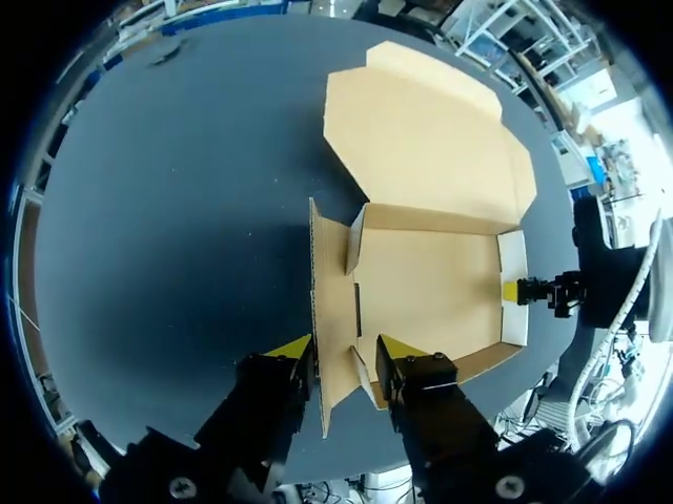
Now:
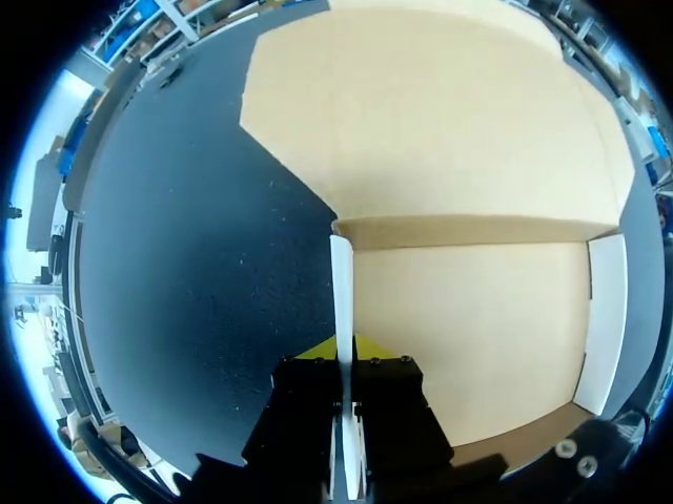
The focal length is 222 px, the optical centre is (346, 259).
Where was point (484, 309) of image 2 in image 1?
[409, 272]
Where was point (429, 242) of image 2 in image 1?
[375, 227]
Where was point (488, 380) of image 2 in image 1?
[417, 323]
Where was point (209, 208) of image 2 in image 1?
[211, 188]
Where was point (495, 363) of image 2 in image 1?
[421, 311]
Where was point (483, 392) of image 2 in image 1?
[415, 332]
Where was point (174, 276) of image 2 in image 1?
[166, 245]
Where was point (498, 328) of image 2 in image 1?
[420, 285]
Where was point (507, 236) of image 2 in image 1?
[424, 228]
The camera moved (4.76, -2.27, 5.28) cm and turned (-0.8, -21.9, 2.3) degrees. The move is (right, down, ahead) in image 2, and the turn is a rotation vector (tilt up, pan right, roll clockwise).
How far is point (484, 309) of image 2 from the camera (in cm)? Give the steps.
In image 1: (409, 272)
Lens distortion: too large to triangulate
Depth ~ 10.5 cm
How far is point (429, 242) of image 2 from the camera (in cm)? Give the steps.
In image 1: (375, 227)
Lens distortion: small
With the camera's turn undone = (375, 227) rotated by (0.8, 21.9, -2.3) degrees = (469, 216)
Parallax in x = 469 - 429 = 40 px
Pixels from centre = 469 - 346 = 123 px
Depth = (focal length * move right - pixels from centre * move ahead) / parallax = (222 * 4.76 - 123 * 5.28) / 40 = (1056.72 - 649.44) / 40 = 407.28 / 40 = 10.2 cm
